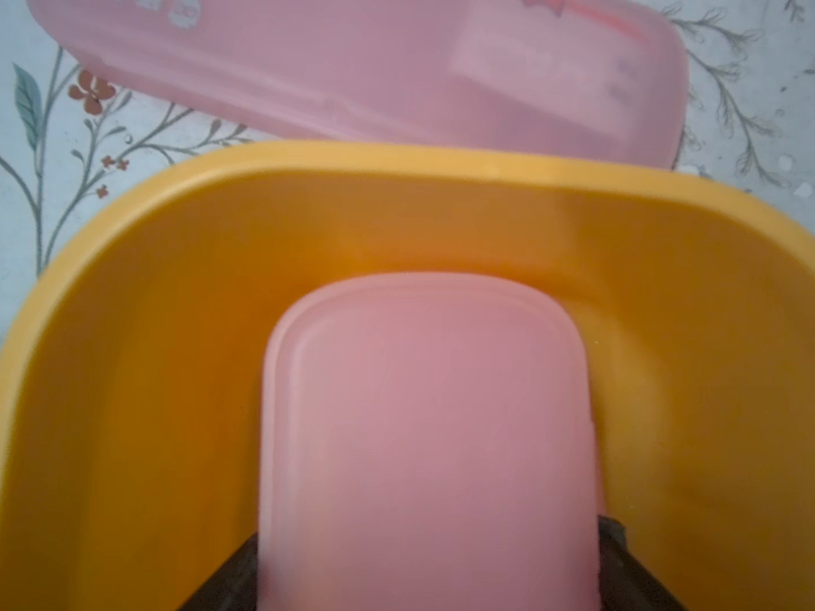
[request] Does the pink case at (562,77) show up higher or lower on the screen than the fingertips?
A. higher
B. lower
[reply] A
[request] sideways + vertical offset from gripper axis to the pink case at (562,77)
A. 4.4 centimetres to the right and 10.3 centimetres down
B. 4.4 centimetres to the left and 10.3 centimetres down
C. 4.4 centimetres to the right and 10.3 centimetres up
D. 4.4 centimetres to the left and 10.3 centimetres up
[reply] C
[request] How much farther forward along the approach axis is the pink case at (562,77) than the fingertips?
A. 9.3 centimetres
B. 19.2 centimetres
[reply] A
